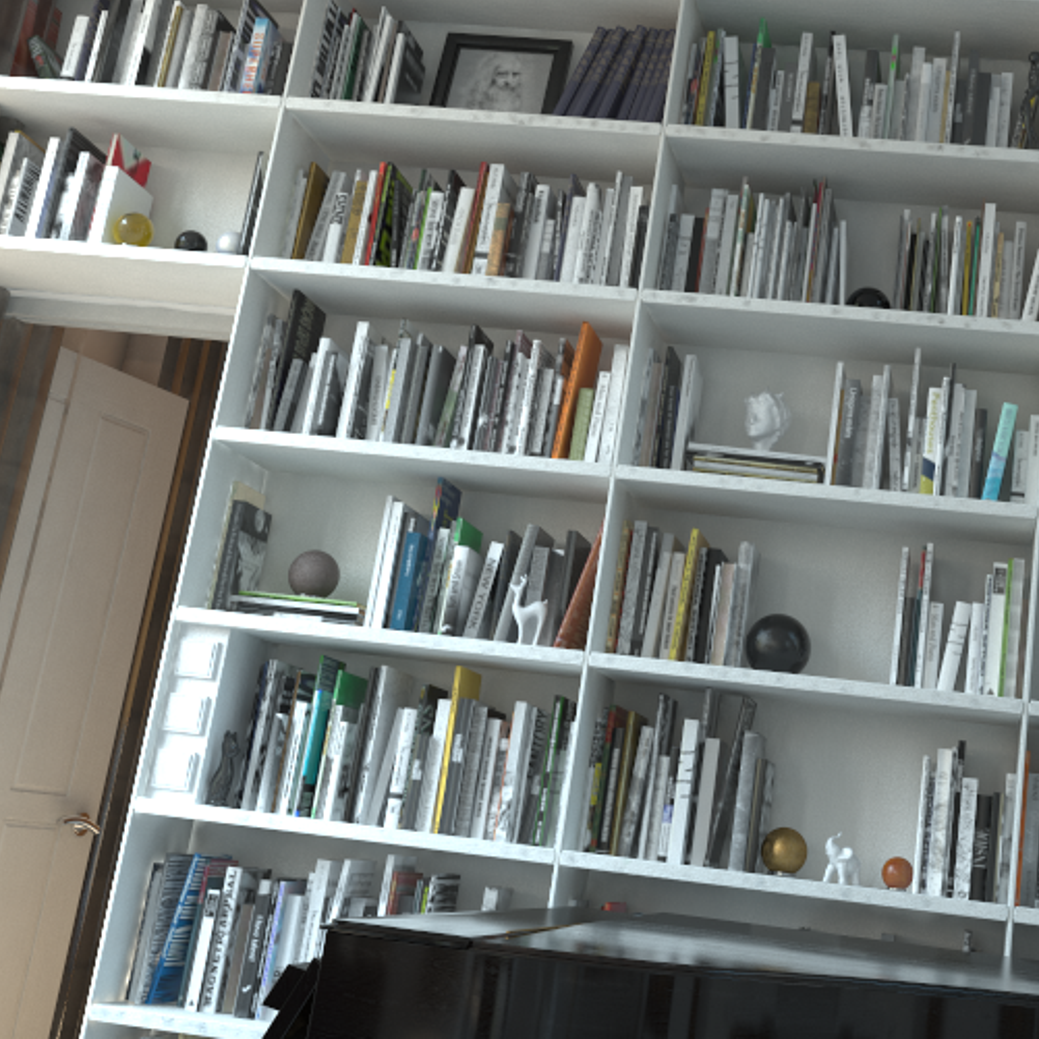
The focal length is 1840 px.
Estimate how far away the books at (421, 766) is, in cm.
370.6
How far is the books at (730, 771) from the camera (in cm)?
363.1
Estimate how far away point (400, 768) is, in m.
3.688
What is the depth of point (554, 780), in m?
3.655
